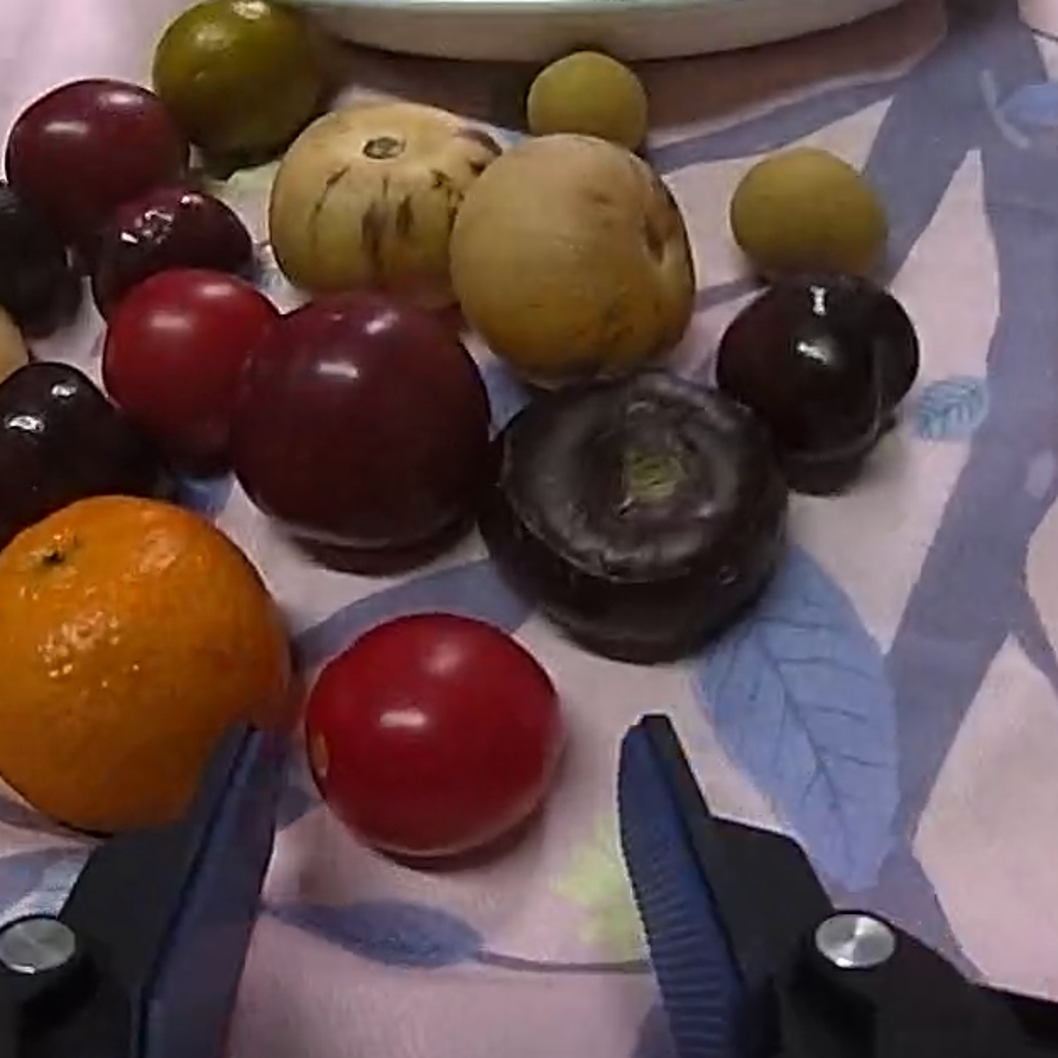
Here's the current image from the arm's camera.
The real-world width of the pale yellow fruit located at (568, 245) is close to 0.038 metres.
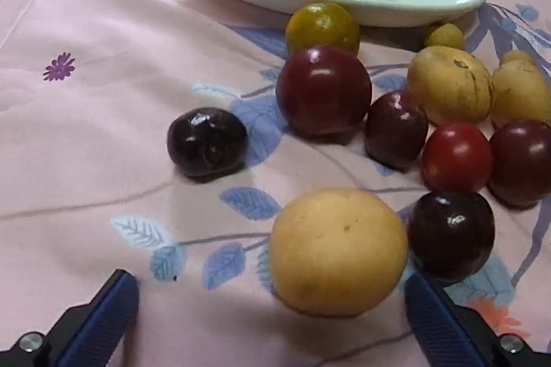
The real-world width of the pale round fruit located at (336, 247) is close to 0.043 metres.
